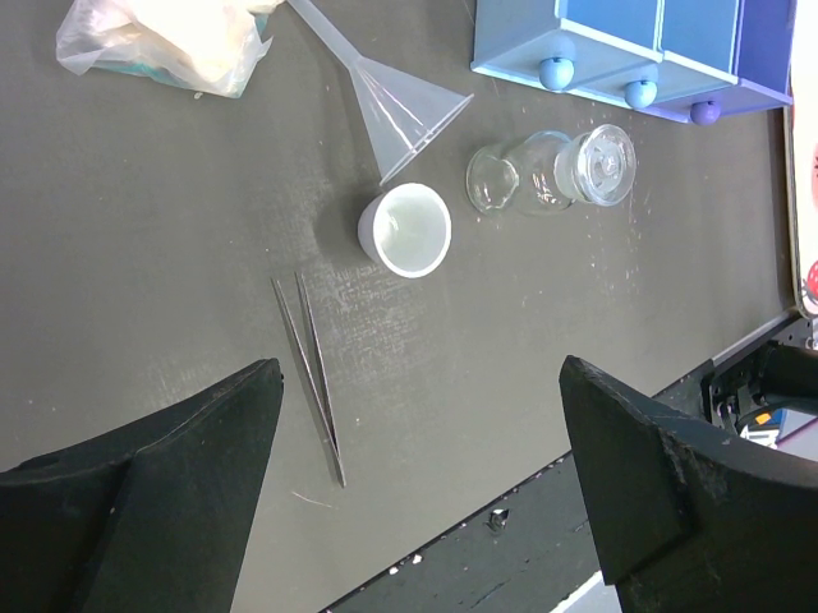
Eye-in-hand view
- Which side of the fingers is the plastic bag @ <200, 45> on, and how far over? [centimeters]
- Measured sideways from the fingers, the position of the plastic bag @ <200, 45> is 8.6 centimeters left.
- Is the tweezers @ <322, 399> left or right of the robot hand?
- With respect to the fingers, the tweezers @ <322, 399> is located on the left.
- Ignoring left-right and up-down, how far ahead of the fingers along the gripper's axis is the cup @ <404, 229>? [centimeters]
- The gripper's remaining advance to be level with the cup @ <404, 229> is 12.4 centimeters.
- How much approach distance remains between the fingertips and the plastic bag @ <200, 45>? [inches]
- In the gripper's forward direction, the gap from the tips to the plastic bag @ <200, 45> measures 4.7 inches.
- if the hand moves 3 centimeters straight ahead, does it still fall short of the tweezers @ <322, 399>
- yes
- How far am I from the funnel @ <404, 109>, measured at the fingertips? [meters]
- The funnel @ <404, 109> is located 0.142 meters from the end effector's fingertips.
